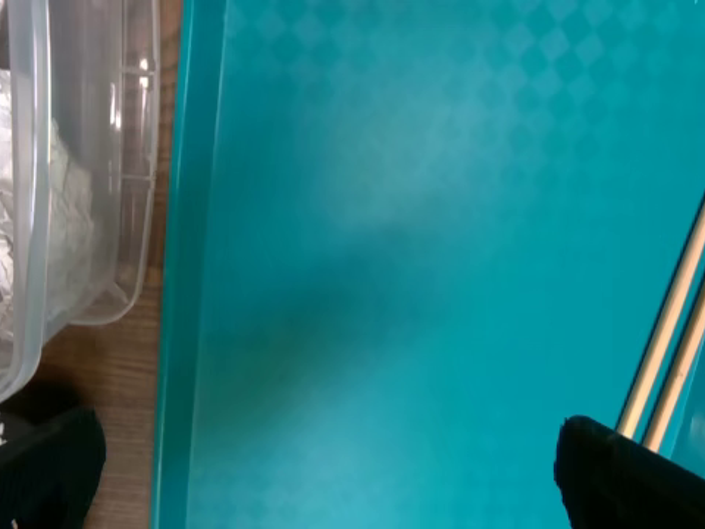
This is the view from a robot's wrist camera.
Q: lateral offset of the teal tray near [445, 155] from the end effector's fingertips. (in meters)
0.055 to the right

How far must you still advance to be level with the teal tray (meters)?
0.160

